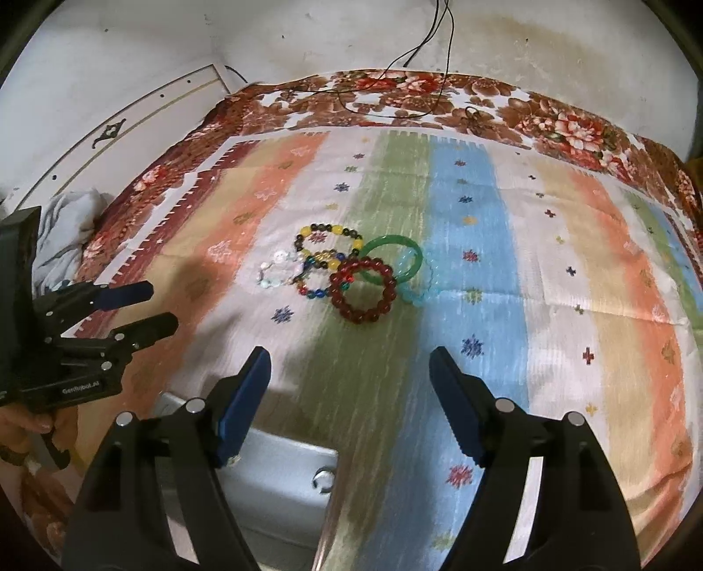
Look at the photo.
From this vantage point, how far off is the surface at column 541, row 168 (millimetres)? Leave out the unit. 418
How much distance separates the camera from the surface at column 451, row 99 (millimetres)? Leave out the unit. 619
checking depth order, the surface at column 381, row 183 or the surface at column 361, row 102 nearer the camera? surface at column 381, row 183
